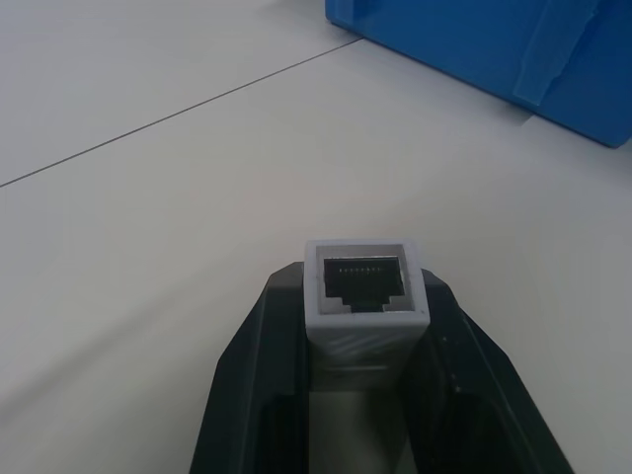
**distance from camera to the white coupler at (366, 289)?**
The white coupler at (366, 289) sits 6.8 centimeters from the camera.

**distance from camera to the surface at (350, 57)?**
The surface at (350, 57) sits 19.3 centimeters from the camera.

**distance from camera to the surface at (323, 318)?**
The surface at (323, 318) sits 6.5 centimeters from the camera.

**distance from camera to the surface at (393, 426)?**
The surface at (393, 426) sits 8.1 centimeters from the camera.

